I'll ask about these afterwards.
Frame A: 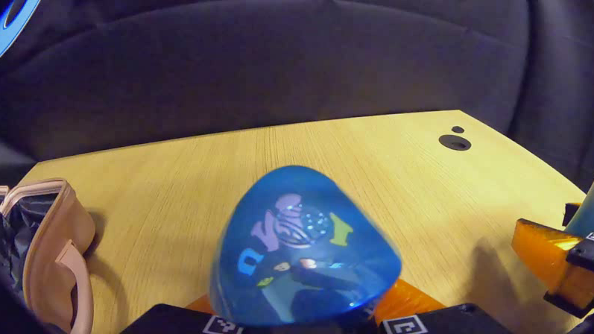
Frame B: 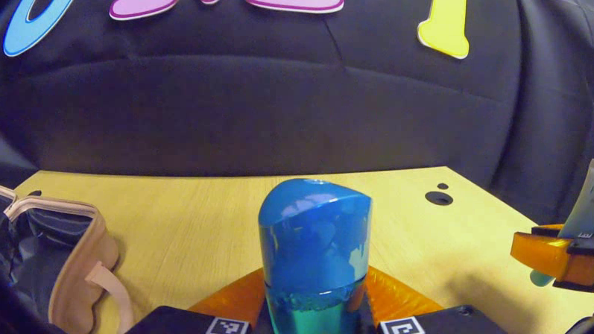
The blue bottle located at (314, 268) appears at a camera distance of 3.7 in.
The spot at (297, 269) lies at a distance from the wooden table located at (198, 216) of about 11.4 in.
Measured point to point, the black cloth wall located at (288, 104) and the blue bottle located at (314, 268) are 12.0 in apart.
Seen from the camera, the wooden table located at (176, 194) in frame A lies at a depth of 11.1 in.
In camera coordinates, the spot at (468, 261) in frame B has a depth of 9.5 in.
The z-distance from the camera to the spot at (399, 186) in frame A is 10.5 in.
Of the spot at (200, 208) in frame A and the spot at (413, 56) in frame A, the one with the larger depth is the spot at (413, 56) in frame A.
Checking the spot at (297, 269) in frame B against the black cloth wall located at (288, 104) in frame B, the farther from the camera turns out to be the black cloth wall located at (288, 104) in frame B.
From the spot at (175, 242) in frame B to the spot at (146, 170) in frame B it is 8.6 in.
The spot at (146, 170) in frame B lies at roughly 16.4 in from the camera.
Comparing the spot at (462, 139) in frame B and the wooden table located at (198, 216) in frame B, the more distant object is the spot at (462, 139) in frame B.
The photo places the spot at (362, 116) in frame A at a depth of 16.0 in.
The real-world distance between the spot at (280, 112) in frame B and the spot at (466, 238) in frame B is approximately 14.5 in.
